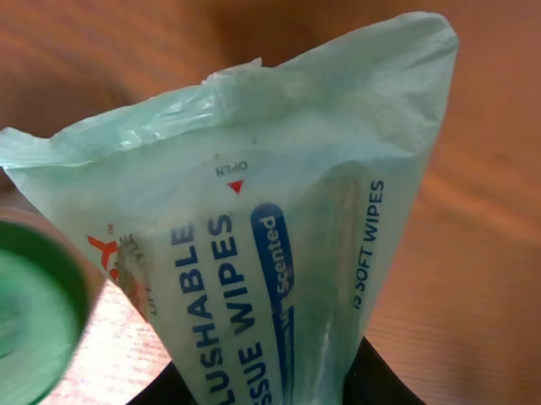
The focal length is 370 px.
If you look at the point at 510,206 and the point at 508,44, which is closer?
the point at 508,44

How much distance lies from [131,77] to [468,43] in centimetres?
19.5

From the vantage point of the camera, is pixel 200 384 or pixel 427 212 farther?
pixel 427 212

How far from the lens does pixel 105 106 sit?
18.0 centimetres

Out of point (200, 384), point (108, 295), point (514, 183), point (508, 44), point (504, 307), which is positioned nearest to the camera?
point (200, 384)

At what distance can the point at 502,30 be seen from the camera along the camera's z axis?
0.730 feet

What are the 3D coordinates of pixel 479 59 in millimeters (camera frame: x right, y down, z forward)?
(128, -88, 223)

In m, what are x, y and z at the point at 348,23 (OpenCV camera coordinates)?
(0.043, -0.098, 0.198)

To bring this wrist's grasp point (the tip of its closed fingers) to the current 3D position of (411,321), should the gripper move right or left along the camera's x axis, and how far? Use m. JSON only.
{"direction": "right", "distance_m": 0.101}

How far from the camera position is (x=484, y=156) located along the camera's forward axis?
9.48 inches

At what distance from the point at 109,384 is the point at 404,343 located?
0.644ft

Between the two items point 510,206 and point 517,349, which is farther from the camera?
point 517,349

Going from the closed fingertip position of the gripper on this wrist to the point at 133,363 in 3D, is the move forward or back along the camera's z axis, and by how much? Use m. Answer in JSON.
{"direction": "forward", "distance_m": 0.120}

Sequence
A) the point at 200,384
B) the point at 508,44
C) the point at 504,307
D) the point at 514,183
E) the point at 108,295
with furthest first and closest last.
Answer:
the point at 504,307, the point at 514,183, the point at 508,44, the point at 108,295, the point at 200,384

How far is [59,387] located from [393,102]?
0.233 metres

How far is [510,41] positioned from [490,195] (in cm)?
9.9

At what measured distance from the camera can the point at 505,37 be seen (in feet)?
0.735

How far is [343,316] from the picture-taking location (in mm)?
57

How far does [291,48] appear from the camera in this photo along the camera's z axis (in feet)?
0.639

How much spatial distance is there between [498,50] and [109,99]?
0.754 feet

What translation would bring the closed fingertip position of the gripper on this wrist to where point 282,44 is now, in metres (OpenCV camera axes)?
(0.007, -0.117, 0.098)

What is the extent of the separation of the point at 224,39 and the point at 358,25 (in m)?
0.075

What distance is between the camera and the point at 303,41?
7.69 inches

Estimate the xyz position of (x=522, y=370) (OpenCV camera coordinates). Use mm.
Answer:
(208, 139, 299)

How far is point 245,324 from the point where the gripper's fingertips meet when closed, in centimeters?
4.5

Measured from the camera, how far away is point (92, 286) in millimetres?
200

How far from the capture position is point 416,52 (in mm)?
89
